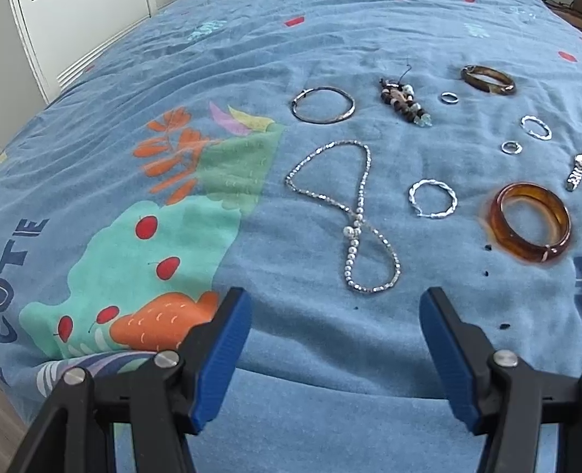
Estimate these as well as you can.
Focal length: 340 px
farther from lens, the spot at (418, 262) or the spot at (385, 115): the spot at (385, 115)
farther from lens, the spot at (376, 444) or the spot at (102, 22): the spot at (102, 22)
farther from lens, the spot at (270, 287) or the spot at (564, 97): the spot at (564, 97)
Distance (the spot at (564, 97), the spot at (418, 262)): 35.2 cm
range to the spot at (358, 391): 17.4 cm
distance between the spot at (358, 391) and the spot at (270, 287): 8.7 cm
